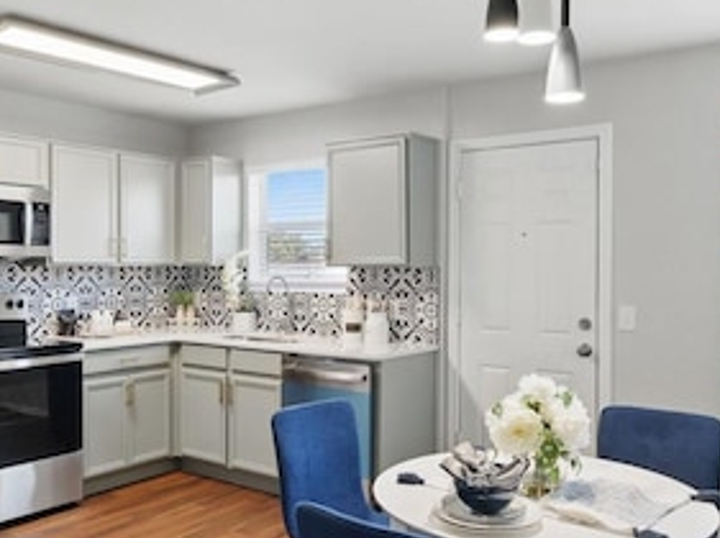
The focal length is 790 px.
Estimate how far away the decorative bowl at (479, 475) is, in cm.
197.9
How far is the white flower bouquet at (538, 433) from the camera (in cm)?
207.4
